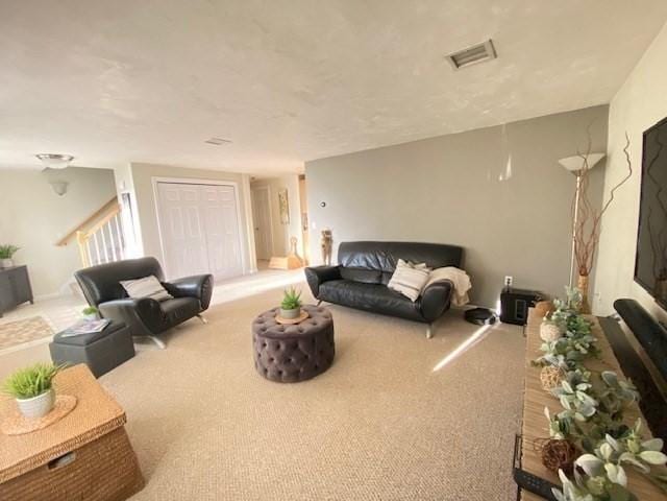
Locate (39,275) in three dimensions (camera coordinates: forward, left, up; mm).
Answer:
(5051, 5213, -434)

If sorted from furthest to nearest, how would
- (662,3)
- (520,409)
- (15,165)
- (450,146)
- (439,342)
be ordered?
(15,165) > (450,146) > (439,342) > (520,409) > (662,3)

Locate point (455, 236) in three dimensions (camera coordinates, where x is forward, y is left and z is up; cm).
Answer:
(374, -161, 18)

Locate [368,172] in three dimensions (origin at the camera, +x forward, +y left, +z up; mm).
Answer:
(4406, -539, 1199)

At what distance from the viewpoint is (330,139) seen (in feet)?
11.9

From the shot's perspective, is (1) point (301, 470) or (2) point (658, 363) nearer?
(2) point (658, 363)

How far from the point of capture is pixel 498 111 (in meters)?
2.81

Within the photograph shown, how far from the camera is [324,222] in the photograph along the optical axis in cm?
510

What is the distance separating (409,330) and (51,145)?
4586 millimetres

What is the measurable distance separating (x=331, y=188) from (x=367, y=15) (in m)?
3.52

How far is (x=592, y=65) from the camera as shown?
76.5 inches

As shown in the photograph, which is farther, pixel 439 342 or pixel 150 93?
pixel 439 342

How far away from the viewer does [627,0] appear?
1.32 m

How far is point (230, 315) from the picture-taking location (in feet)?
12.6

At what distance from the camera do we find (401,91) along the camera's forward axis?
2.23 m

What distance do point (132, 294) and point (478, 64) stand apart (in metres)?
3.89

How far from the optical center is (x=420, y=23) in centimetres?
142

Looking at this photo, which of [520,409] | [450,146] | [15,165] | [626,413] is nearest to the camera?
[626,413]

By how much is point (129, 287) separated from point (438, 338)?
3.45 meters

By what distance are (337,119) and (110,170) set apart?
5373mm

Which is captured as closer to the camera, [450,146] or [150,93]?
[150,93]

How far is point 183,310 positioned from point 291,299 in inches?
58.1

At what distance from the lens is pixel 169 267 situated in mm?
5117
